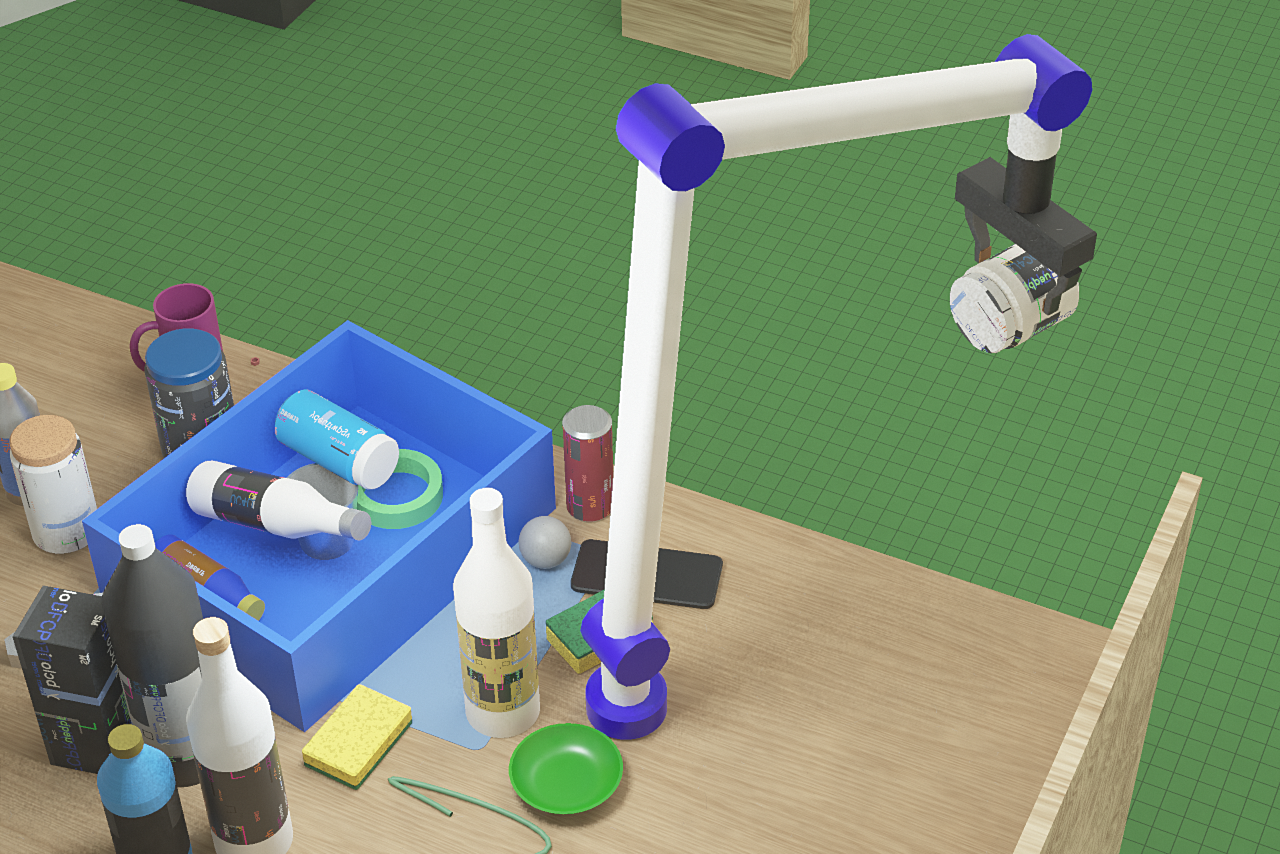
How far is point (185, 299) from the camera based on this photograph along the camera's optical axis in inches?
104.69

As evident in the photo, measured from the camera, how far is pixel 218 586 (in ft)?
7.806

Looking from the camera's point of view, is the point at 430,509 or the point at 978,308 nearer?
the point at 978,308

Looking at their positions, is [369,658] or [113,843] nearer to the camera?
[113,843]

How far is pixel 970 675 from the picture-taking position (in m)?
2.345

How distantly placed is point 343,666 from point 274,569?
202 mm

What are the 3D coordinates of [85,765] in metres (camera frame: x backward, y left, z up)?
(-2.257, 0.550, -0.336)

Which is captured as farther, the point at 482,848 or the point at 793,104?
the point at 482,848

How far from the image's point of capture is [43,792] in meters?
2.247

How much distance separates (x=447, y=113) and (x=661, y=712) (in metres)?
2.309

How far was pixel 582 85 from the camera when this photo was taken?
4443mm

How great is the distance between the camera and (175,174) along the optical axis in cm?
424.6

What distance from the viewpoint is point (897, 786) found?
2.242 m

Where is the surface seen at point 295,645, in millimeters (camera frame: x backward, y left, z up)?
(-2224, 337, -213)

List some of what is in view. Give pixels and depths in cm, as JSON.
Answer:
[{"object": "jar", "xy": [336, 439], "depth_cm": 240.6}]

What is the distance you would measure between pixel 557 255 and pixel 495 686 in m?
1.907

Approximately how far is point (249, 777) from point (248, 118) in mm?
2495

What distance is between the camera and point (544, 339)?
3892 mm
